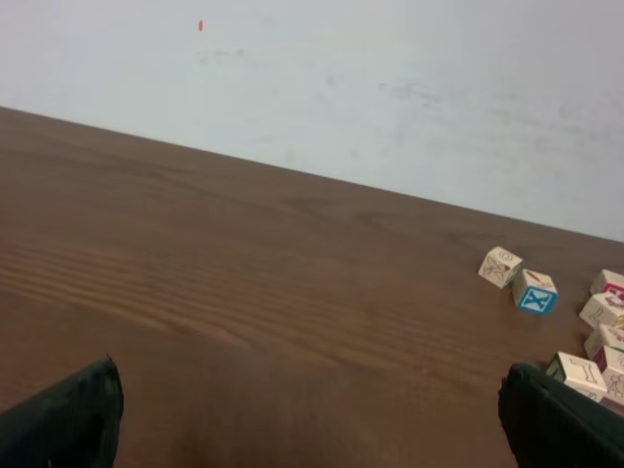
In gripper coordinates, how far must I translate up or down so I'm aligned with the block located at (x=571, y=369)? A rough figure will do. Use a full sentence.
The gripper's vertical error to the block located at (x=571, y=369), expressed in its own frame, is 16 centimetres down.
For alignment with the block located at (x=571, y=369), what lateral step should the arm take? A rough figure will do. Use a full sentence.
Measured left/right from the fingertips, the block located at (x=571, y=369) sits 20 centimetres right.
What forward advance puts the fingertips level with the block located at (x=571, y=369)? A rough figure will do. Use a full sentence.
Along the gripper's pointing direction, the block located at (x=571, y=369) lies ahead of the fingertips by 17 centimetres.
